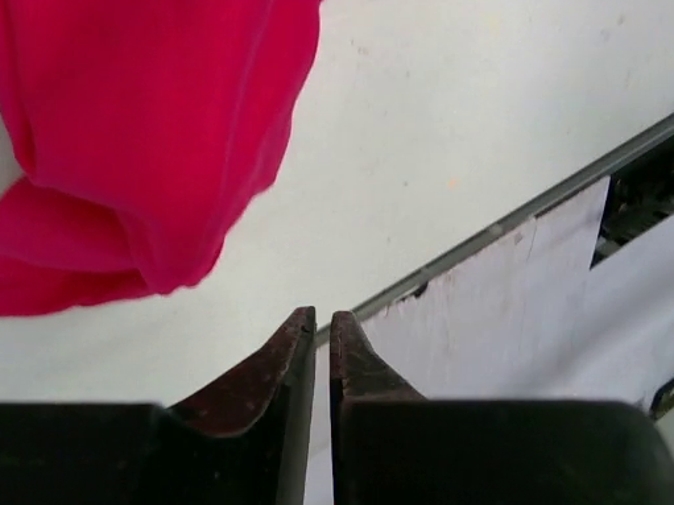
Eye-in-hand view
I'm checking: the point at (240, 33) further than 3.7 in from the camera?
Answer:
Yes.
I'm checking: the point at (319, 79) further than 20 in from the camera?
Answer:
No.
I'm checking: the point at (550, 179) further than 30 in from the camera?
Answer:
No.
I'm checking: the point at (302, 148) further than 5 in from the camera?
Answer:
Yes.
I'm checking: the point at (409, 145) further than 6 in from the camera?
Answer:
Yes.
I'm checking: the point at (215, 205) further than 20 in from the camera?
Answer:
No.
